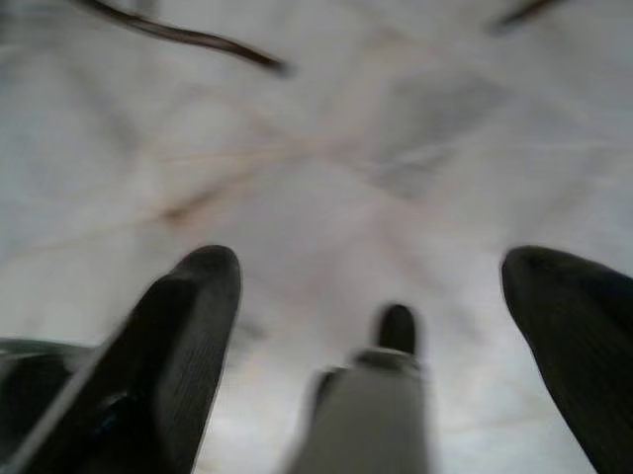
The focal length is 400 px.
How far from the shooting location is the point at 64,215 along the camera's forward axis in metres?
0.77

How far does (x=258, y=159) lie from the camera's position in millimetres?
730

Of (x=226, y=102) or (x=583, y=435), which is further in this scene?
(x=226, y=102)

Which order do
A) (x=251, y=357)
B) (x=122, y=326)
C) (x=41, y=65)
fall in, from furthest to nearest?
(x=41, y=65), (x=251, y=357), (x=122, y=326)

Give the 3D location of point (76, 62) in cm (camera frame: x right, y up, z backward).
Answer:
(-49.8, 34.5, -81.0)

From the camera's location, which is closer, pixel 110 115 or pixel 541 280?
pixel 541 280

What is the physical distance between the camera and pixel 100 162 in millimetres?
772

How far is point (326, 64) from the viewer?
747mm

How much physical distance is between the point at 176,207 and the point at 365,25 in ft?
1.63

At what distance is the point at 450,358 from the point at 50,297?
72.9cm

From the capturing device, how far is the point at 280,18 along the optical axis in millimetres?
764

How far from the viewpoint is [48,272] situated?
2.498 feet

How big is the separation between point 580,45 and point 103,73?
3.032ft

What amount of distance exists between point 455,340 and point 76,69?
88.0 centimetres

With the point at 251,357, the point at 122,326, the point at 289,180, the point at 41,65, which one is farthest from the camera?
the point at 41,65

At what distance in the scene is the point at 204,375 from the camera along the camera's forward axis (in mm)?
76

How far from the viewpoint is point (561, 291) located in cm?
7.6

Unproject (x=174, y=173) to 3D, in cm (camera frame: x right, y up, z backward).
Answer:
(-27.1, 10.8, -74.6)

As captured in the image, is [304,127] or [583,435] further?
[304,127]

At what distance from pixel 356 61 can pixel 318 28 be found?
0.10m

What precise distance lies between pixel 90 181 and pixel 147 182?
0.12m

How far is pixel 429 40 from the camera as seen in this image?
0.74 meters

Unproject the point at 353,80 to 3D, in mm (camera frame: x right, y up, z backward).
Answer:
(65, 280, -740)
